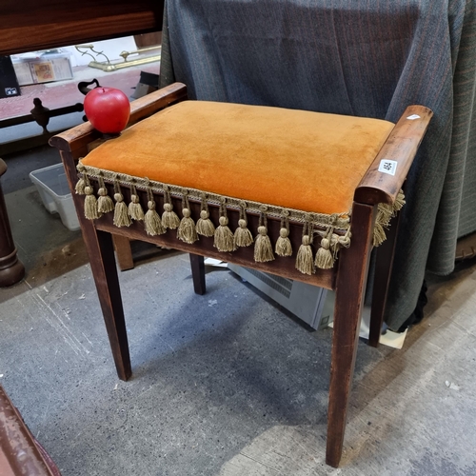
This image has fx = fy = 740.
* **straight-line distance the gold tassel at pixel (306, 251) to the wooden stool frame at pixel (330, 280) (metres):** 0.062
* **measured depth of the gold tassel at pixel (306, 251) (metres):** 0.987
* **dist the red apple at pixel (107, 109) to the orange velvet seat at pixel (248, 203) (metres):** 0.279
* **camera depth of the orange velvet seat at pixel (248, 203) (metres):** 1.004
